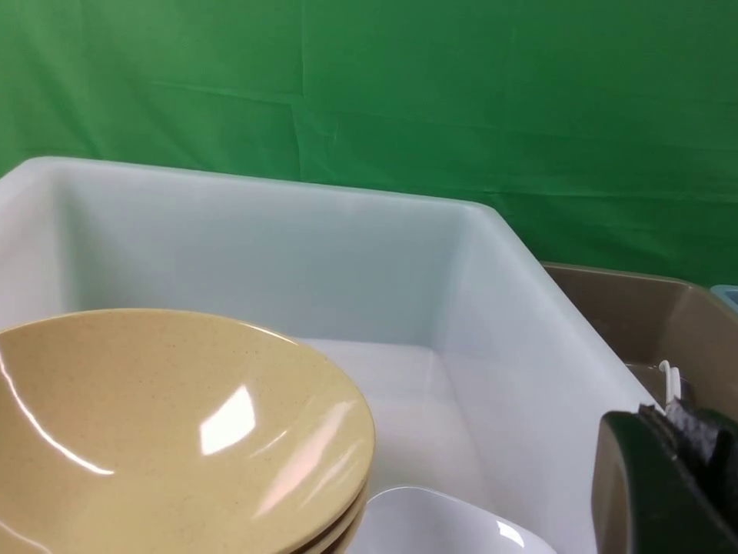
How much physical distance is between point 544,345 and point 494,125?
0.279m

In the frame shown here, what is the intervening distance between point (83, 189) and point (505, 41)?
38.8cm

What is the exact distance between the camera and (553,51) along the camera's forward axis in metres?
0.630

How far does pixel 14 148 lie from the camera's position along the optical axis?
0.648m

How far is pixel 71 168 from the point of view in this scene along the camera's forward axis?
23.24 inches

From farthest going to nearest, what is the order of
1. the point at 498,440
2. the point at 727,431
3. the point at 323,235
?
the point at 323,235 > the point at 498,440 > the point at 727,431

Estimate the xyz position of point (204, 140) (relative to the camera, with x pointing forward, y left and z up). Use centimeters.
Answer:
(65.0, 15.1, 12.6)

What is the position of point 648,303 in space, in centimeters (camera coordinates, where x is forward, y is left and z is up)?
(71.0, -29.0, -2.8)

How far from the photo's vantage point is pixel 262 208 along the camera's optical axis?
2.026 feet

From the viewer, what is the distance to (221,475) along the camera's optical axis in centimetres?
40.4

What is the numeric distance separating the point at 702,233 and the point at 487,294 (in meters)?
0.292

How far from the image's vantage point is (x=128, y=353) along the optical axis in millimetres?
426

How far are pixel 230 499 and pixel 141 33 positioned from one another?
0.417 meters

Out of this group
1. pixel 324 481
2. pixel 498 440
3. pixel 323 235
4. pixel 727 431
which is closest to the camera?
pixel 727 431

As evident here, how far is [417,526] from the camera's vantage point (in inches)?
16.20

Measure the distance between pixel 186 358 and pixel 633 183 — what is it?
0.475 m

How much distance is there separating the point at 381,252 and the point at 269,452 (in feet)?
0.917

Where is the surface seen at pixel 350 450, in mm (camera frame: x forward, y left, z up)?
(362, 9, -91)

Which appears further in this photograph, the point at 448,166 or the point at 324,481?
the point at 448,166

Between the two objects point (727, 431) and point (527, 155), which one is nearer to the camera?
point (727, 431)

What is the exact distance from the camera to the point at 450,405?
0.600 m

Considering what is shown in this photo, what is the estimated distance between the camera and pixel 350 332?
2.219ft

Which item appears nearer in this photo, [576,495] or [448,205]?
[576,495]
